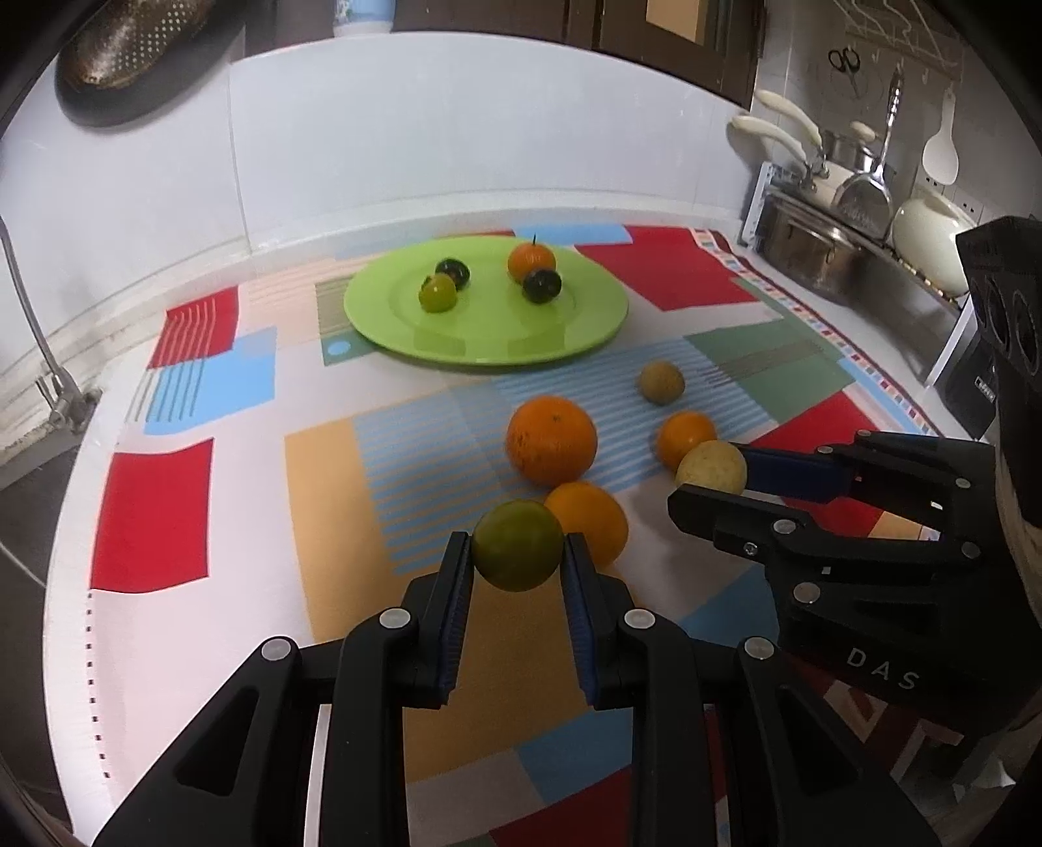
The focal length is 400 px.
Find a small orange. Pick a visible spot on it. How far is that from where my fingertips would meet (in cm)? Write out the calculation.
Where the fingertips would meet: at (515, 546), depth ≈ 13.1 cm
Small orange: at (580, 507), depth ≈ 15.1 cm
Forward = object depth - fingertip depth = 15.1 - 13.1 = 2.0 cm
Right of the fingertips ≈ 2.5 cm
Down from the fingertips ≈ -1.0 cm
Total distance = sqrt(forward^2 + right^2 + down^2) = sqrt(2.0^2 + 2.5^2 + (-1.0)^2) = 3.4 cm
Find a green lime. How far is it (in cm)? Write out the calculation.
Pixel: (519, 539)
Edge pixels: (471, 545), (563, 545)
Size in pixels = 563 - 471 = 92 px
Actual size ≈ 2.6 cm
Depth = focal length * actual size / size in pixels = 400 * 2.6 / 92 = 11.3 cm
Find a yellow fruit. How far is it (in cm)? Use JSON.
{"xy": [714, 466], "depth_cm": 13.4}
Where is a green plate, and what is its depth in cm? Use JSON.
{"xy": [490, 328], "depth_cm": 27.5}
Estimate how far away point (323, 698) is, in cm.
6.2
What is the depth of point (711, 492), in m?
0.124
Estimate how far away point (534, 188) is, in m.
0.391
